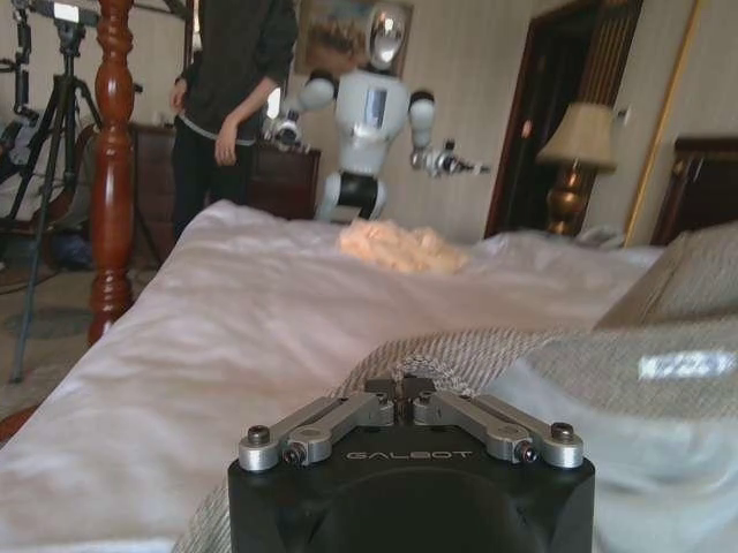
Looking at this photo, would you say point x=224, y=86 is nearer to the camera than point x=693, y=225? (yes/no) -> Yes
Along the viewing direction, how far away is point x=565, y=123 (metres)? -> Around 2.51 m
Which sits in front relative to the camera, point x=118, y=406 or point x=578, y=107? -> Point x=118, y=406
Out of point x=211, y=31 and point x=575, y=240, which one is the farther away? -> Point x=575, y=240
